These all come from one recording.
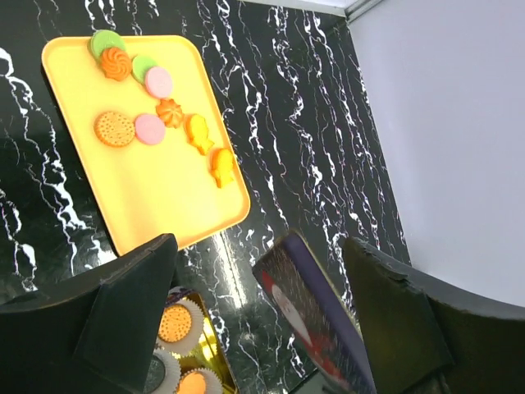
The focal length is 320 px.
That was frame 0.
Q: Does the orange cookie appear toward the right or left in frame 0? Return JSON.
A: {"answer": "left"}
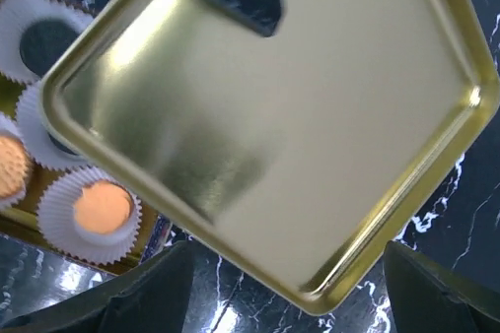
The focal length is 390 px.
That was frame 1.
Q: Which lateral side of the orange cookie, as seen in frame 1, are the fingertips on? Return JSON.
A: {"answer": "right"}
